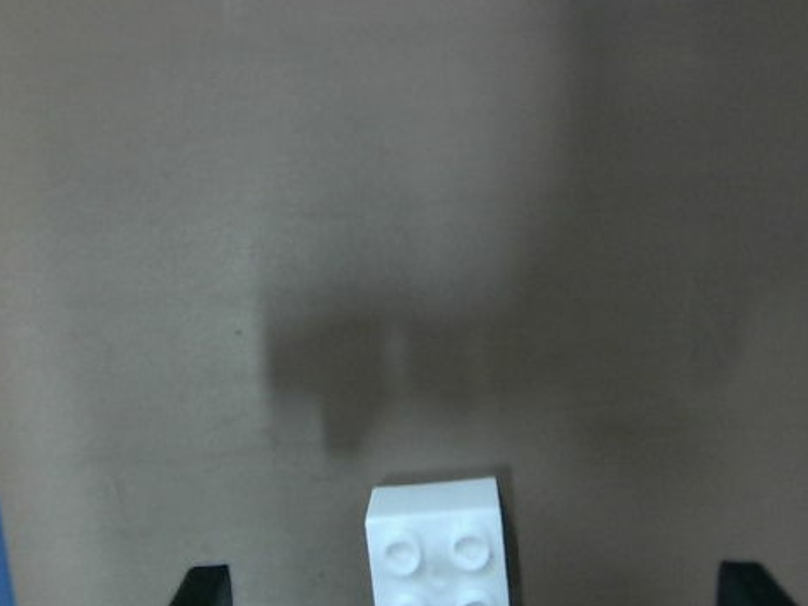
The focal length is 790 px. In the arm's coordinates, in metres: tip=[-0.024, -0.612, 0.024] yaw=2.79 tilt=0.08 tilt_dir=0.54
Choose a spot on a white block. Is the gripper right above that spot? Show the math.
White block: at (433, 533)
Going straight down, the gripper lands at: (475, 523)
Offset right in the image ~ -0.010 m
Offset up in the image ~ -0.003 m
Image right, in the arm's axes = (cos(yaw), sin(yaw)) = (cos(2.79), sin(2.79)) = (-0.939, 0.344)
Image up, in the arm's axes = (-sin(yaw), cos(yaw)) = (-0.344, -0.939)
Move = offset right * image right + offset up * image up = -0.010 * (-0.939, 0.344) + (-0.003) * (-0.344, -0.939) = (0.010, -0.001) m
Goal = tip + move = (-0.024, -0.612) + (0.010, -0.001) = (-0.014, -0.613) m
Distance to move = sqrt(0.010**2 + (-0.001)**2) = 0.010 m
Lined up (within 0.02 m)? 0.010 < 0.02, so yes
